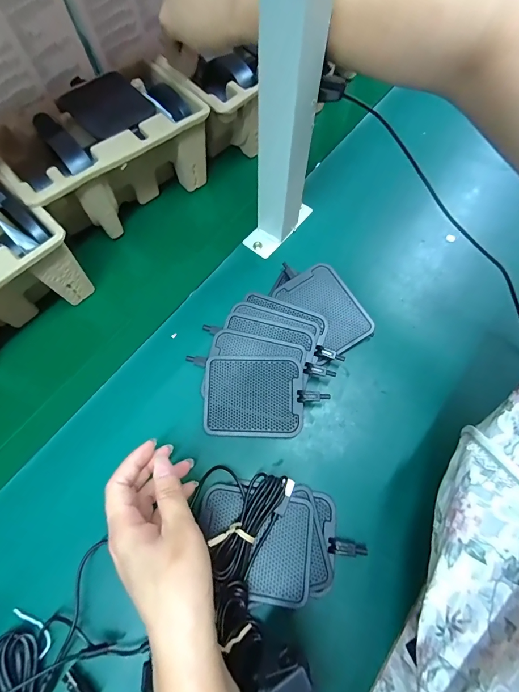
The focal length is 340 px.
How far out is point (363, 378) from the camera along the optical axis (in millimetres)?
376

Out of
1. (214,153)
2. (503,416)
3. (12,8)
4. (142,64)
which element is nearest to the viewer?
(503,416)

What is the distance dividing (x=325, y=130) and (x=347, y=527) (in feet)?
1.939

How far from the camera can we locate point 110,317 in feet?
1.464

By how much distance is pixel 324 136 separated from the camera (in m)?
0.579

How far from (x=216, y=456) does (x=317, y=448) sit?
10.2 cm

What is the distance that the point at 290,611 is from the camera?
0.936 feet

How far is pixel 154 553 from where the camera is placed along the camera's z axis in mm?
216

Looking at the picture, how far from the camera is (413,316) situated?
0.417 m

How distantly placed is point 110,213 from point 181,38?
19.3cm

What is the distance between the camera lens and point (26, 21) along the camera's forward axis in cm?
34.2

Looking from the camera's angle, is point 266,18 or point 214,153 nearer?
point 266,18

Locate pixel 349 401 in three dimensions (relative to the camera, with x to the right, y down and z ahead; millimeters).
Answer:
(93, 57, 363)

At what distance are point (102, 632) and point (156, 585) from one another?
0.486 feet

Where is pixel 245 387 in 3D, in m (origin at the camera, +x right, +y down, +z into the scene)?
(-0.015, 0.042, 0.354)

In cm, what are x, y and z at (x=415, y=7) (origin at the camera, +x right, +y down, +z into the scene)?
(10.8, -23.6, 22.7)

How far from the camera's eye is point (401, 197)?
45.3cm

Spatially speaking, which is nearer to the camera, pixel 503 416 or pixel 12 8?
pixel 503 416

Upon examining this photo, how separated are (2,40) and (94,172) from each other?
175 mm

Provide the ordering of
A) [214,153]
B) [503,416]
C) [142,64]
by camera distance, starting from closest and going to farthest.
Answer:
[503,416], [142,64], [214,153]

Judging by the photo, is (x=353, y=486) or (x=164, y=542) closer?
(x=164, y=542)

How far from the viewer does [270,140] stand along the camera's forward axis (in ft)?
1.030

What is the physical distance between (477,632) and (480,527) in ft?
0.173
